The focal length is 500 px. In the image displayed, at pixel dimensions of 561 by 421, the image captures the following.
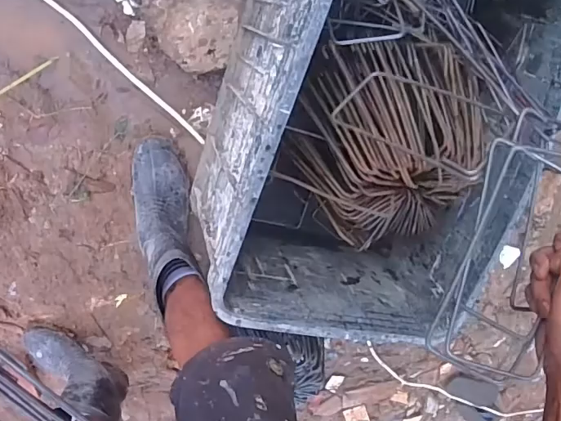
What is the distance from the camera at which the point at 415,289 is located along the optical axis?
0.881 meters

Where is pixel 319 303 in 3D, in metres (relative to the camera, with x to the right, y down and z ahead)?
(0.059, 0.137, 0.743)

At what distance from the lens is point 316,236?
0.988m

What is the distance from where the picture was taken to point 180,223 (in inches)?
34.61

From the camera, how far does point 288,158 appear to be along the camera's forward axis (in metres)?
0.803

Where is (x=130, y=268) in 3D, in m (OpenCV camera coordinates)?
(-0.300, 0.115, 0.975)

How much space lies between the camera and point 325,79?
0.718m

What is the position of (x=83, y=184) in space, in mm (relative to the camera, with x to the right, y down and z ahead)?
(-361, -54, 879)

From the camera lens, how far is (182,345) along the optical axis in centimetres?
65.2

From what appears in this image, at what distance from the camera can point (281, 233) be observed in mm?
937

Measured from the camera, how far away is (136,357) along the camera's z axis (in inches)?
42.59

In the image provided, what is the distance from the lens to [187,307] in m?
0.702
